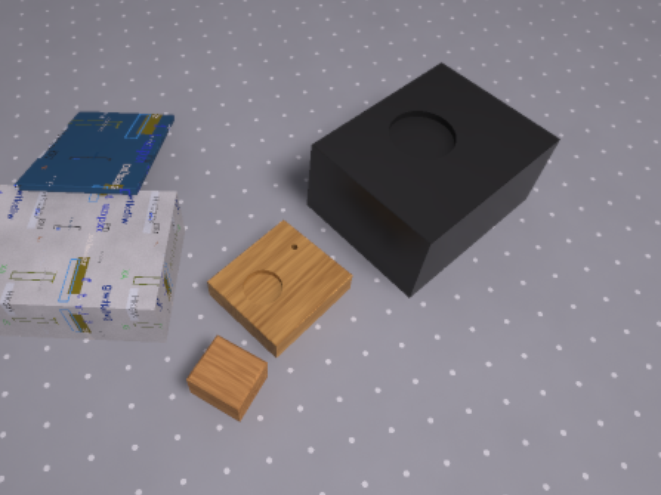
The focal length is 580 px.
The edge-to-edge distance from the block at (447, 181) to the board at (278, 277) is 2.5 cm.
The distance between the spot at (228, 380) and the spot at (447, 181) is 17.4 cm.
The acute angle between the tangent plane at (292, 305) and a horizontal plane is 0°.
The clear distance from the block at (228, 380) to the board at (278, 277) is 1.2 cm.
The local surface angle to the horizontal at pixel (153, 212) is 0°.
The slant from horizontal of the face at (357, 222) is 90°.
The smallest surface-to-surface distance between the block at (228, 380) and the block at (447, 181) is 10.3 cm.
